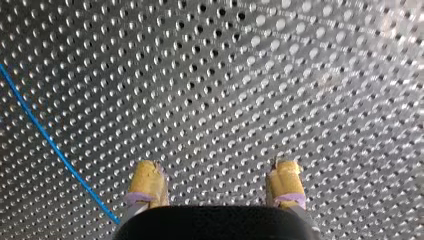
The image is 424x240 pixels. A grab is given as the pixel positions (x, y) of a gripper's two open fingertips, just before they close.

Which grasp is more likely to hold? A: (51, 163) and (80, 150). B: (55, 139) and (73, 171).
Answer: A

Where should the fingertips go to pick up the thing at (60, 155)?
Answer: [[50, 161], [79, 150]]

